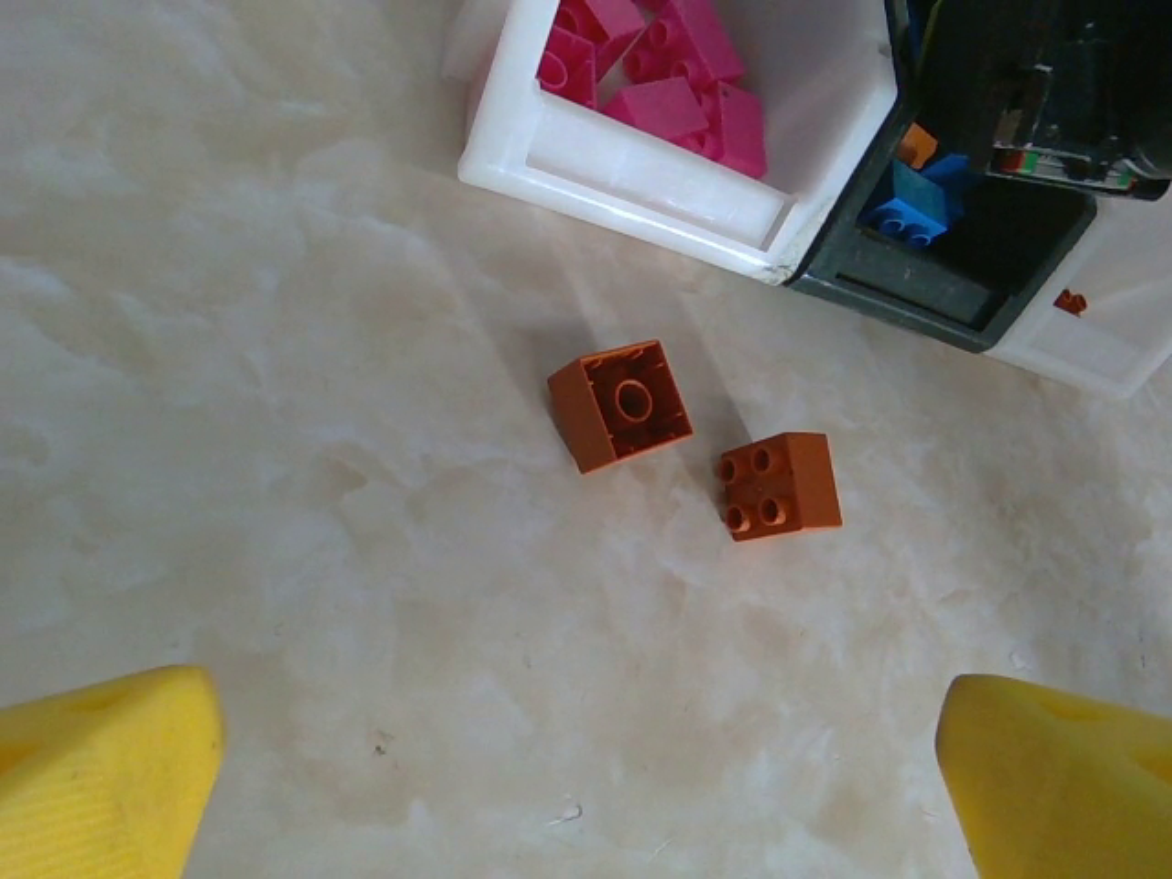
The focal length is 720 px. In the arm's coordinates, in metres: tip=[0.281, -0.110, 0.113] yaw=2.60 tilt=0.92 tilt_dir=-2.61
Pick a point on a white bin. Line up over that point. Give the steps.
White bin: pixel (621, 176)
Going straight down, the gripper lands at: (359, 695)
Offset right in the picture ≈ 0.049 m
Offset up in the picture ≈ 0.144 m
Picture right, in the arm's axes = (cos(yaw), sin(yaw)) = (cos(2.60), sin(2.60)) = (-0.857, 0.516)
Picture up, in the arm's axes = (-sin(yaw), cos(yaw)) = (-0.516, -0.857)
Move = offset right × picture right + offset up × picture up = 0.049 × (-0.857, 0.516) + 0.144 × (-0.516, -0.857) = (-0.116, -0.098) m
New position = tip + move = (0.281, -0.110) + (-0.116, -0.098) = (0.165, -0.208) m
Distance to move = √((-0.116)² + (-0.098)²) = 0.152 m
Lined up before moving (within 0.02 m)? 0.152 ≥ 0.02, so no
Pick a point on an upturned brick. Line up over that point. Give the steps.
Upturned brick: pixel (621, 407)
Going straight down, the gripper lands at: (359, 695)
Offset right in the picture ≈ 0.067 m
Offset up in the picture ≈ 0.084 m
Picture right, in the arm's axes = (cos(yaw), sin(yaw)) = (cos(2.60), sin(2.60)) = (-0.857, 0.516)
Picture up, in the arm's axes = (-sin(yaw), cos(yaw)) = (-0.516, -0.857)
Move = offset right × picture right + offset up × picture up = 0.067 × (-0.857, 0.516) + 0.084 × (-0.516, -0.857) = (-0.101, -0.037) m
New position = tip + move = (0.281, -0.110) + (-0.101, -0.037) = (0.180, -0.147) m
Distance to move = √((-0.101)² + (-0.037)²) = 0.108 m
Lined up before moving (within 0.02 m)? 0.108 ≥ 0.02, so no
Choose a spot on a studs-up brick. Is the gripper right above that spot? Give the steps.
Studs-up brick: pixel (777, 484)
Going straight down, the gripper lands at: (359, 695)
Offset right in the picture ≈ 0.120 m
Offset up in the picture ≈ 0.065 m
Picture right, in the arm's axes = (cos(yaw), sin(yaw)) = (cos(2.60), sin(2.60)) = (-0.857, 0.516)
Picture up, in the arm's axes = (-sin(yaw), cos(yaw)) = (-0.516, -0.857)
Move = offset right × picture right + offset up × picture up = 0.120 × (-0.857, 0.516) + 0.065 × (-0.516, -0.857) = (-0.136, 0.006) m
New position = tip + move = (0.281, -0.110) + (-0.136, 0.006) = (0.145, -0.104) m
Distance to move = √((-0.136)² + 0.006²) = 0.136 m
Lined up (within 0.02 m)? 0.136 ≥ 0.02, so no
